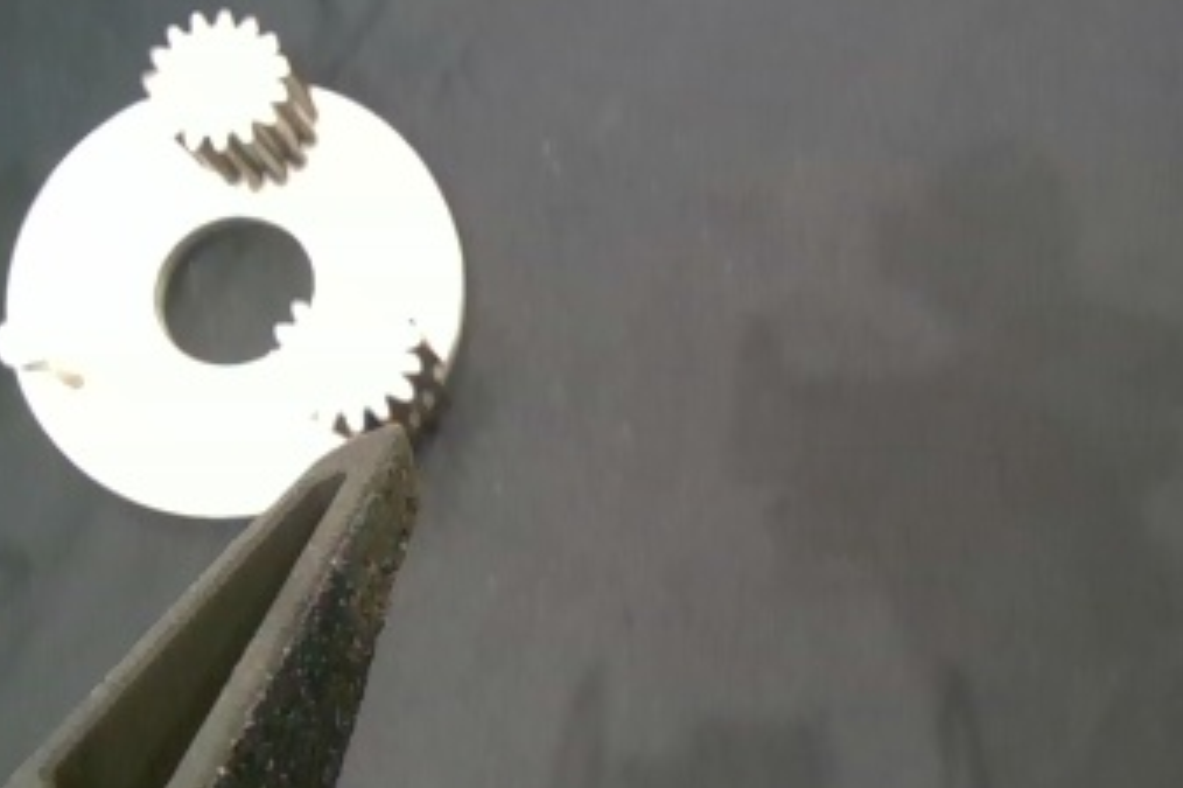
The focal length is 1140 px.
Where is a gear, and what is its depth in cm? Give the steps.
Position in the image: (225, 89)
Edge pixels: (177, 139), (288, 59)
Size in pixels = √((288 − 177)² + (139 − 59)²) = 137 px
True size ≈ 3.9 cm
Distance from the camera = focal length × true size ÷ size in pixels = 1140 × 3.9 ÷ 137 = 32.5 cm
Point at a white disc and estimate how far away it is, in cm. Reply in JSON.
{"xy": [194, 436], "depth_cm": 34.0}
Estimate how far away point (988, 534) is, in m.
0.340
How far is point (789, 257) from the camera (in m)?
0.354
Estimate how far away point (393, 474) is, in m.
0.118
